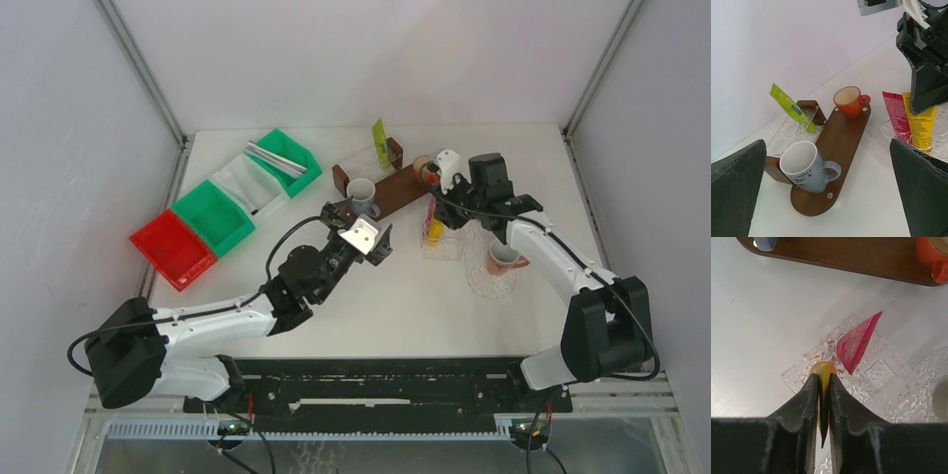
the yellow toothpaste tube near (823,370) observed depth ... 13.3 cm
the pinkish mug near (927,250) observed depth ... 22.9 cm
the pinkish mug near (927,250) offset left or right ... right by 10.9 cm
